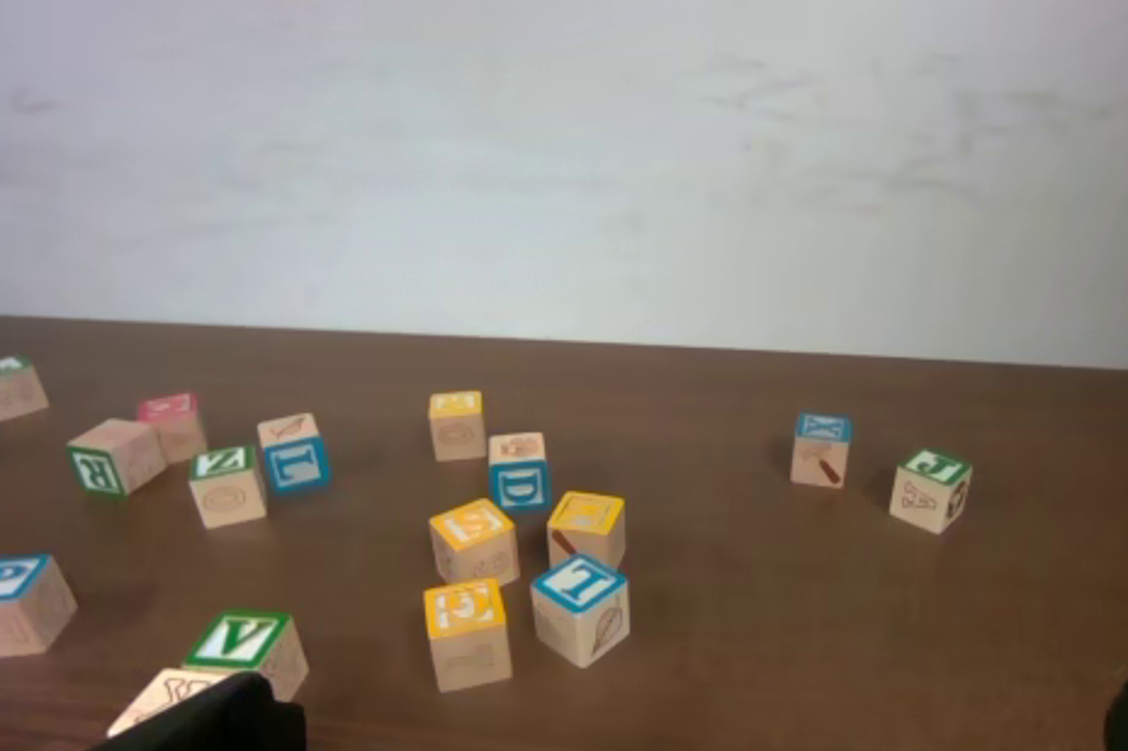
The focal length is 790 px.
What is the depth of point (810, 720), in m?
0.310
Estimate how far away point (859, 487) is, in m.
0.458
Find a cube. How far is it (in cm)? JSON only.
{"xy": [10, 606], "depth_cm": 32.3}
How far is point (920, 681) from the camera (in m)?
0.329
